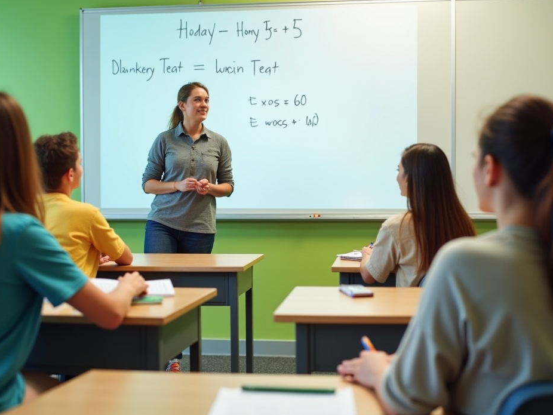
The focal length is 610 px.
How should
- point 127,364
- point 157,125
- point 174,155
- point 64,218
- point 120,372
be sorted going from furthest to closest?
point 157,125 → point 174,155 → point 64,218 → point 127,364 → point 120,372

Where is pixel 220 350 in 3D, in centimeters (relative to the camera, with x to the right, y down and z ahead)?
(-41, 104, 441)

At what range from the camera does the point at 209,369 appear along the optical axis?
396 cm

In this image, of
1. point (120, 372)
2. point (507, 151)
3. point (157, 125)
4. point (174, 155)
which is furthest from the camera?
point (157, 125)

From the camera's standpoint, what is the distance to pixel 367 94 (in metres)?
4.17

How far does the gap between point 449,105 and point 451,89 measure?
0.35 ft

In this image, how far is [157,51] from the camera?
14.3ft

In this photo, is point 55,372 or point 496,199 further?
point 55,372

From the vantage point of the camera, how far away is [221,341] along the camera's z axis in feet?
14.4

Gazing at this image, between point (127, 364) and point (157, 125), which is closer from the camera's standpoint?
point (127, 364)

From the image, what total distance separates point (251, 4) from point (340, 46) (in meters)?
0.69

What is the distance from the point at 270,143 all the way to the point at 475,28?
1.57 metres

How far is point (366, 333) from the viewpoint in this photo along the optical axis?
5.98 feet

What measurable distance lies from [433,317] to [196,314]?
1.26m

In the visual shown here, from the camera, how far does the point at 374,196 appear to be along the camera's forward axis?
4186 millimetres

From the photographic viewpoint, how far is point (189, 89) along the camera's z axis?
371 centimetres

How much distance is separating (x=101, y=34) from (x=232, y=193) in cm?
155

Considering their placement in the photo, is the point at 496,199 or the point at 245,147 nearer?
the point at 496,199

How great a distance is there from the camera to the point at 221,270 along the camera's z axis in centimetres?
281

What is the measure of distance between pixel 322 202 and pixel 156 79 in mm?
1484

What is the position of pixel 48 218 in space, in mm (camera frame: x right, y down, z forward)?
(-898, 45, 2388)

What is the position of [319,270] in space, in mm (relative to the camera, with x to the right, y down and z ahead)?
(301, 447, 4299)

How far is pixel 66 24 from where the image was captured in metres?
4.49
